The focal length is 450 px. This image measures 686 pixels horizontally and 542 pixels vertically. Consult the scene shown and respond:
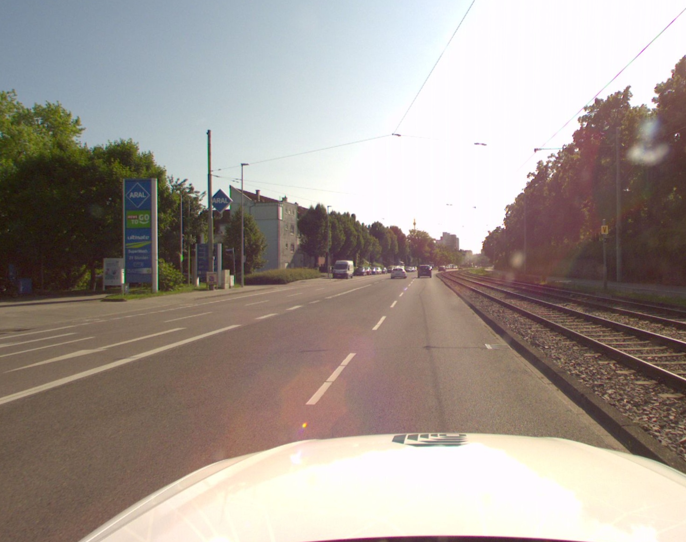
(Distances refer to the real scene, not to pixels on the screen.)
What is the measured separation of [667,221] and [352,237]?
56726 mm

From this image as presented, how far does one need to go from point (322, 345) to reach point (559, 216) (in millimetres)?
45813

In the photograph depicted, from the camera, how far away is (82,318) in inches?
744

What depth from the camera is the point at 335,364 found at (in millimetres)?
7143

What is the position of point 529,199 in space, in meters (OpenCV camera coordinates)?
(26.69, -10.02, 60.49)

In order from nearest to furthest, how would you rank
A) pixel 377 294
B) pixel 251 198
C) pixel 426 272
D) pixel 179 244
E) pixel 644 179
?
1. pixel 377 294
2. pixel 644 179
3. pixel 179 244
4. pixel 426 272
5. pixel 251 198

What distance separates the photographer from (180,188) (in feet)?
134

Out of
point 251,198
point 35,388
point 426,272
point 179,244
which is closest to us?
point 35,388

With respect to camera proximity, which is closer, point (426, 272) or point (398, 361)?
point (398, 361)

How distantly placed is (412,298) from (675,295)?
1138 cm

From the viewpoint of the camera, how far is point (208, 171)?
3304 centimetres

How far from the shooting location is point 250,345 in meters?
9.43

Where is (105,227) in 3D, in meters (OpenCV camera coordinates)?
(-15.37, -2.94, 33.69)

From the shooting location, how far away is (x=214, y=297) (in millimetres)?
29025

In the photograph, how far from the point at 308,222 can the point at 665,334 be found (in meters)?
59.1

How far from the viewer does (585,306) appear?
15.8 m

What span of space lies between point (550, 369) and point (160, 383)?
208 inches

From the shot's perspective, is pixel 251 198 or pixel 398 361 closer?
pixel 398 361

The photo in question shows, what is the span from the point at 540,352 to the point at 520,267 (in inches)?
2240

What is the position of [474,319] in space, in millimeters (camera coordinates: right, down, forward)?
(3871, 1383, 12678)

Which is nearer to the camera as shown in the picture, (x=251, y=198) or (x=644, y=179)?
(x=644, y=179)

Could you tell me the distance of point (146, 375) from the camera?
284 inches

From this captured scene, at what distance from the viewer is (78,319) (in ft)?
61.7
